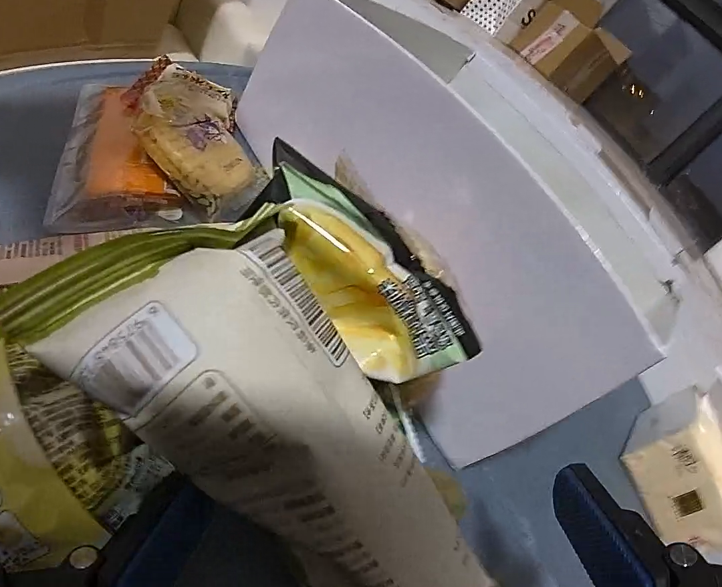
What is the distance between the camera and the spot at pixel x=515, y=396?
(1) 34 centimetres
(2) 16 centimetres
(2) 16 centimetres
How far is the spot at pixel x=87, y=144 from where the picture was taken?
(1) 29 centimetres
(2) 19 centimetres
(3) 8 centimetres
(4) 12 centimetres
(2) 19 centimetres
Who is nearer to the camera, the spot at pixel x=203, y=561 or the spot at pixel x=460, y=386?
(1) the spot at pixel x=460, y=386
(2) the spot at pixel x=203, y=561
(2) the spot at pixel x=203, y=561
Distance of the spot at pixel x=155, y=416 from camera < 4.9 centimetres?
(1) No
(2) Yes
(1) No
